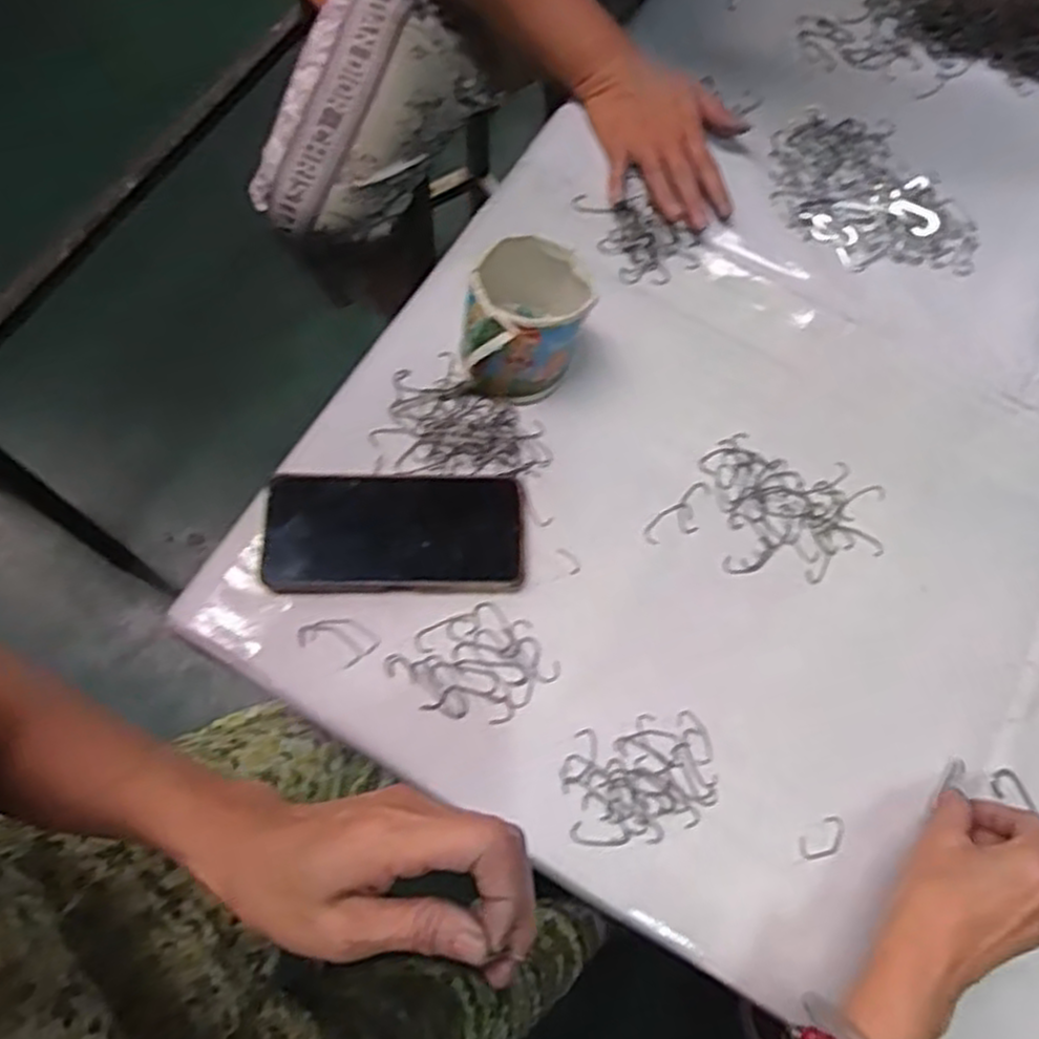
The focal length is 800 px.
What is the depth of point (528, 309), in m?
0.515
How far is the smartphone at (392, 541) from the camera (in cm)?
52.1
